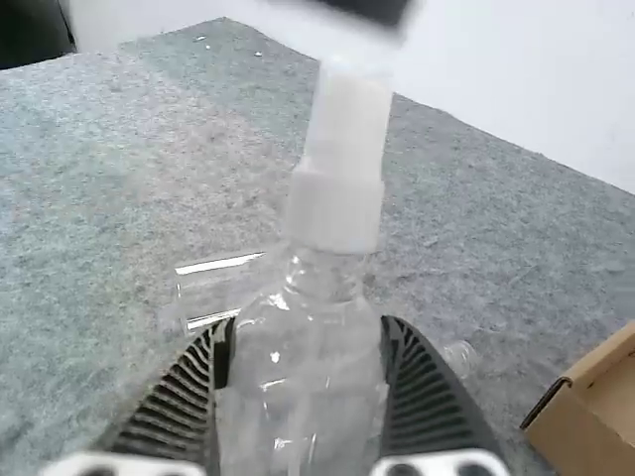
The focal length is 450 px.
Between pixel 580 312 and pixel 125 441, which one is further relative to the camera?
pixel 580 312

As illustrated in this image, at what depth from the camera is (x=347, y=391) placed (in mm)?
121

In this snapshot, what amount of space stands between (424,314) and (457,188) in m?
0.169

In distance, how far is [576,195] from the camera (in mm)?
456

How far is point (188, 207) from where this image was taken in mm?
371

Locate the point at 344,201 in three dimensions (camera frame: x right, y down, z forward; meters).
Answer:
(0.005, -0.009, 0.113)

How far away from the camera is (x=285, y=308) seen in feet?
0.398

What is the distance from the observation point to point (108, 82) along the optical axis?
508 millimetres

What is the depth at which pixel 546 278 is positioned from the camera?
0.364 meters

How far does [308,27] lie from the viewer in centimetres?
64.3

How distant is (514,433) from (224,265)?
0.218m

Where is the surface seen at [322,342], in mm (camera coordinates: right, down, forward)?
(-1, 28, 120)

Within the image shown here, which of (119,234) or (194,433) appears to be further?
(119,234)

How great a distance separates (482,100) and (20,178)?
0.477m

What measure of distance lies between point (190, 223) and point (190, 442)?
290 millimetres

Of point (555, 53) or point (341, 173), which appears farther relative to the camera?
point (555, 53)

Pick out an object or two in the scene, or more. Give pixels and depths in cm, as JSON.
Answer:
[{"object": "bottle", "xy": [299, 407], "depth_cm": 12.0}]

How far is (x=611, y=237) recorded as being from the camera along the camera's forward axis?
41.5 cm
